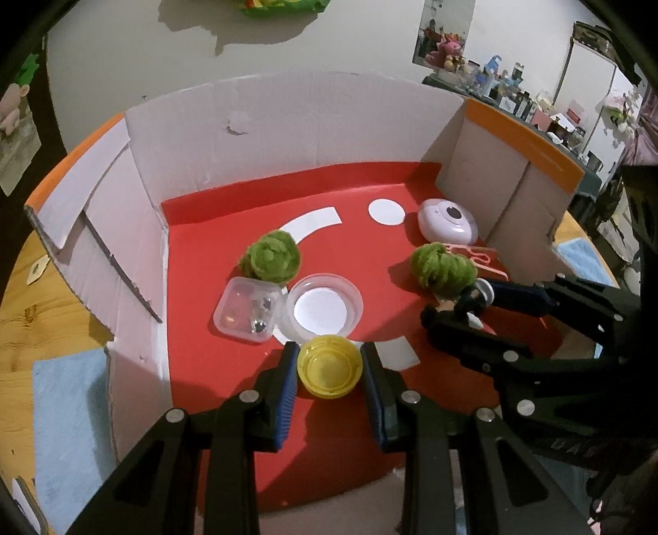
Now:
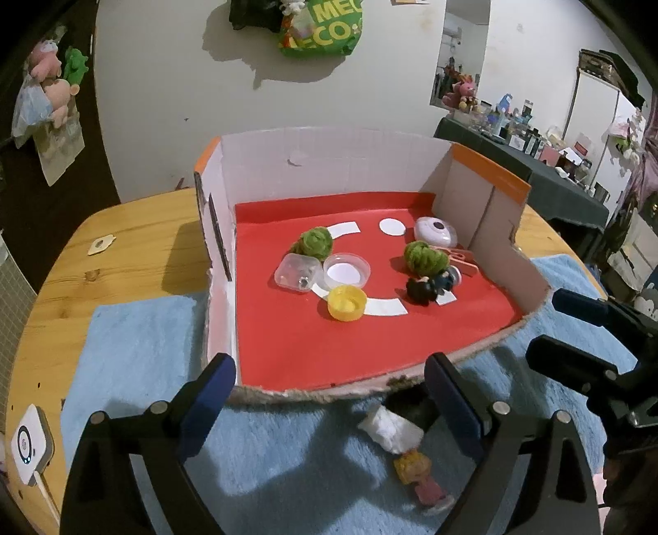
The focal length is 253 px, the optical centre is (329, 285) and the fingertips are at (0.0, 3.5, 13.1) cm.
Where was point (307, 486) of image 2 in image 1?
out of view
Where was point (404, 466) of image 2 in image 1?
out of view
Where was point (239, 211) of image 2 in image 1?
[168, 209]
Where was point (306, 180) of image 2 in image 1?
[256, 154]
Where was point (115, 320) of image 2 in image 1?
[52, 380]
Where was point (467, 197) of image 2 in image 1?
[487, 172]
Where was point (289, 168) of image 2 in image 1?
[229, 139]
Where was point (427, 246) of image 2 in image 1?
[444, 250]
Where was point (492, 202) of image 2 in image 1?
[524, 183]
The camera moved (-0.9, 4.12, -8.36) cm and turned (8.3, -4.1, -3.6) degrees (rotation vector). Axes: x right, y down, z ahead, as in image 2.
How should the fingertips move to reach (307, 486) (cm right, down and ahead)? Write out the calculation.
Match in image 1: out of view, so can't triangulate
Depth: about 11.5 cm
Right of the camera: about -1.3 cm
Down from the camera: about 12.0 cm
From the fingertips = (right, down, depth) - fingertips = (-1.3, 12.0, 11.5) - (0.0, 3.5, 13.1) = (-1.3, 8.5, -1.6) cm
Is that point where the fingertips would close? no
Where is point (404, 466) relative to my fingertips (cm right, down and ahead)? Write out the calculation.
Match in image 1: out of view, so can't triangulate
Depth: about 11.7 cm
Right of the camera: about 4.5 cm
Down from the camera: about 10.8 cm
From the fingertips = (right, down, depth) - fingertips = (4.5, 10.8, 11.7) - (0.0, 3.5, 13.1) = (4.5, 7.3, -1.4) cm
Is that point where the fingertips would close? no
